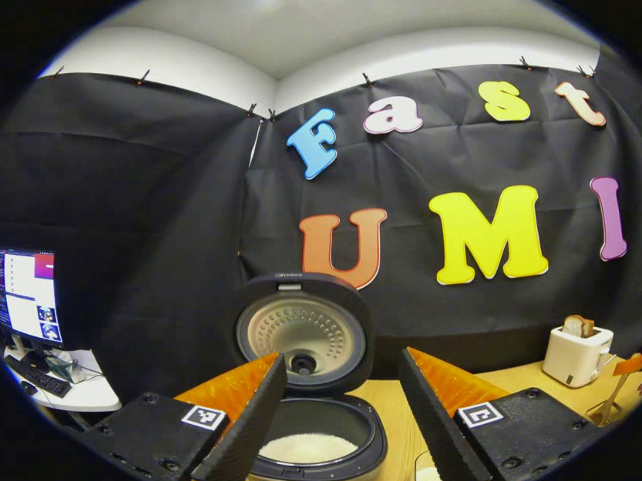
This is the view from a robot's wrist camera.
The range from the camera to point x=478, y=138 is 58.7 centimeters.
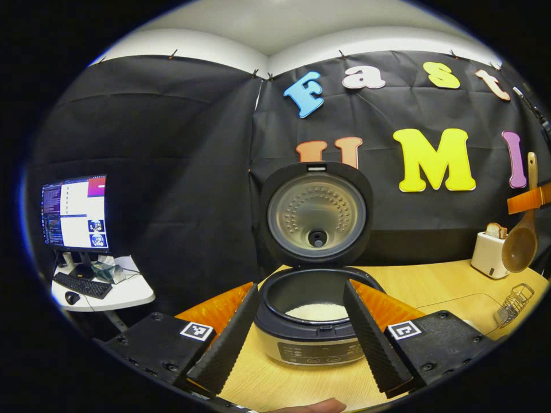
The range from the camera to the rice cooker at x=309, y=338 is 15.4 centimeters.
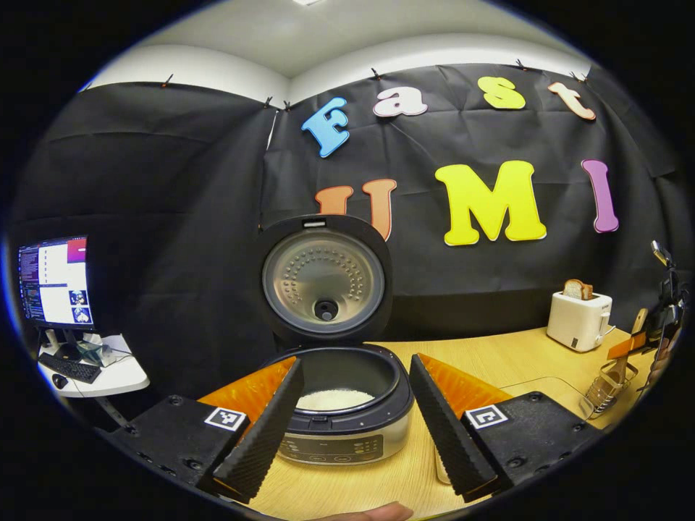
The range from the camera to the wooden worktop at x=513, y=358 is 41.8 centimeters.
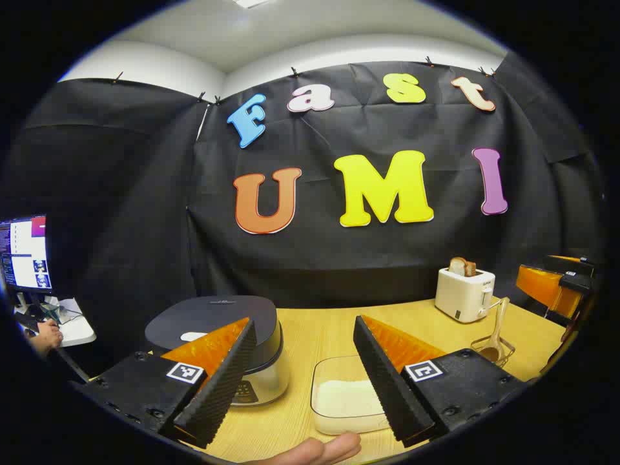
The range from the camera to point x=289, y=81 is 80.6 centimeters.
